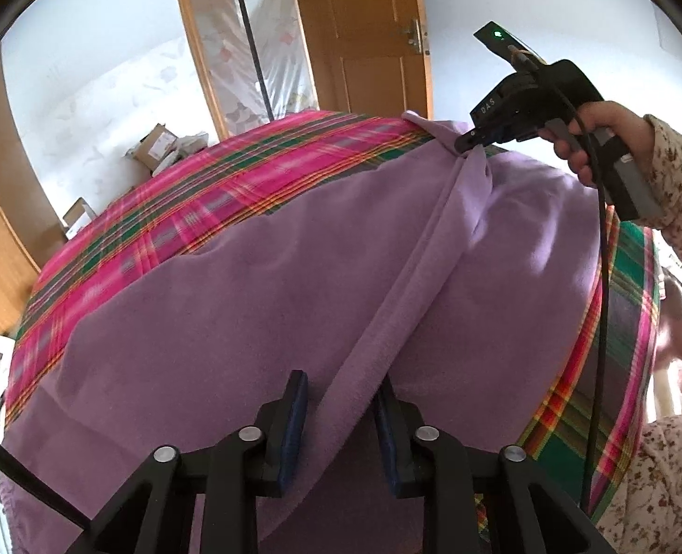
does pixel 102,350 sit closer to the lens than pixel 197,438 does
nope
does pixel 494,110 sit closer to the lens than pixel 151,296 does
nope
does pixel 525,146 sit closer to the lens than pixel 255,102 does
yep
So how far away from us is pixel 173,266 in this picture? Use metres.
0.178
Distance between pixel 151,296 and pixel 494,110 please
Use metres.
0.309
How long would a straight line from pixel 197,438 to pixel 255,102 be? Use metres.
2.028
